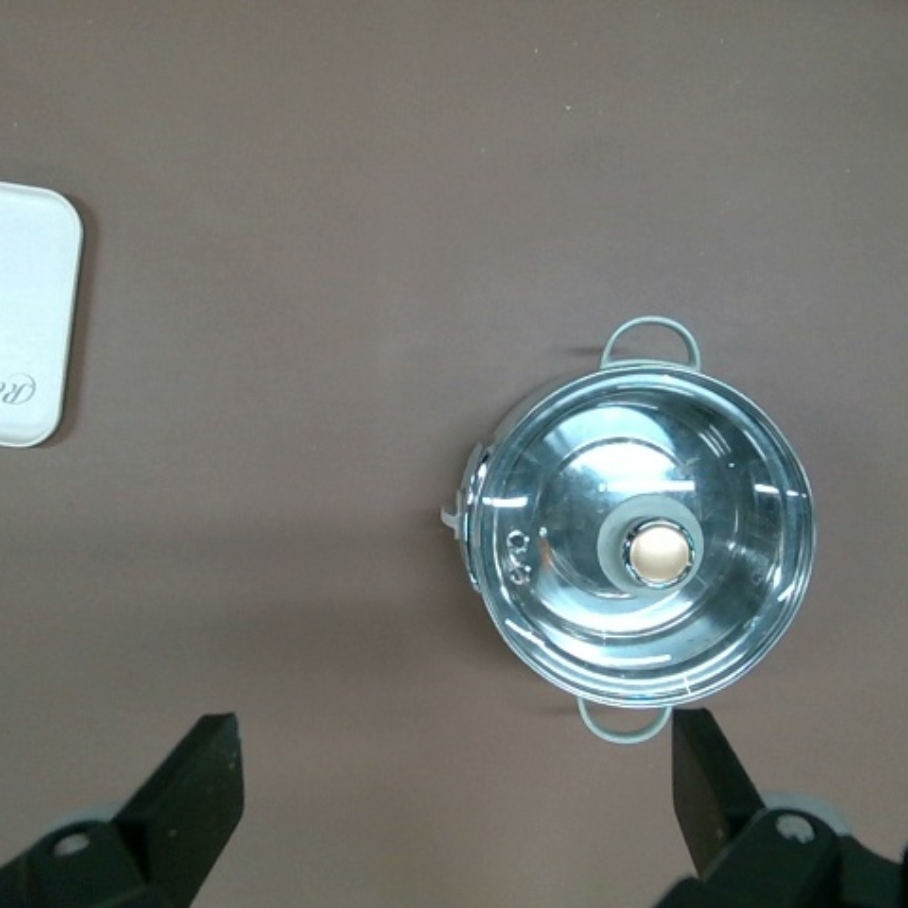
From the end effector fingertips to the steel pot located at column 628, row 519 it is 13 in.
